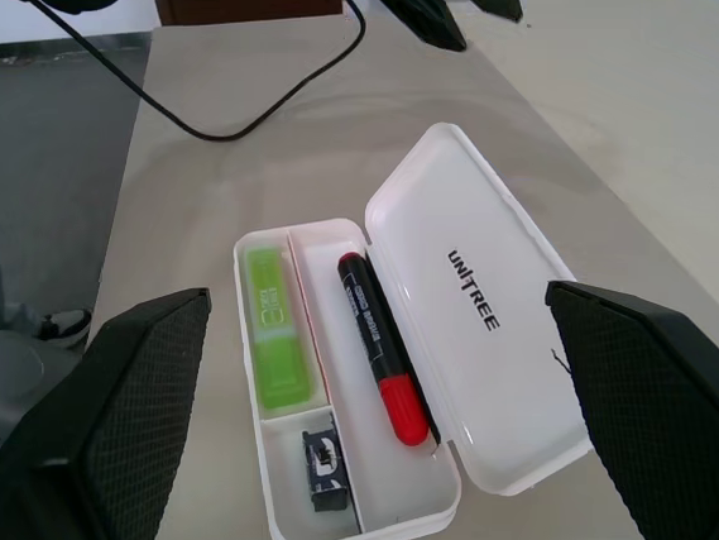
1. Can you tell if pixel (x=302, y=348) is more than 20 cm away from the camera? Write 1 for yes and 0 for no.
1
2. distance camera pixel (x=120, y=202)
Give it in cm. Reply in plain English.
Measured from the camera, pixel (x=120, y=202) is 36.7 cm away.
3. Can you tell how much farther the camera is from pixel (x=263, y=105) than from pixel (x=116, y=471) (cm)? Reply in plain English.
Along the optical axis, pixel (x=263, y=105) is offset behind pixel (x=116, y=471) by 39.9 cm.
